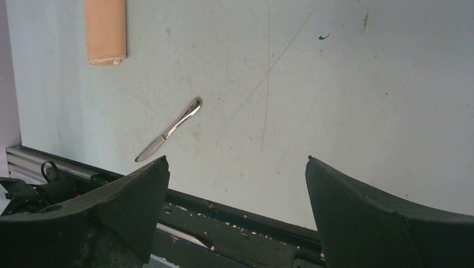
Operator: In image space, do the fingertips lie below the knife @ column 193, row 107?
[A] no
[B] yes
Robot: [B]
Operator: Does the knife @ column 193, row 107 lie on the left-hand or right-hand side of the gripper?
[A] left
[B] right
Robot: [A]
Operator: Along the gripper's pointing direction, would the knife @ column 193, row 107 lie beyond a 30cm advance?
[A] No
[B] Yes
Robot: [A]
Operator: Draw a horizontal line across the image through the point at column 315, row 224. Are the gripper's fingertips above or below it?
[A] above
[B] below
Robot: [A]
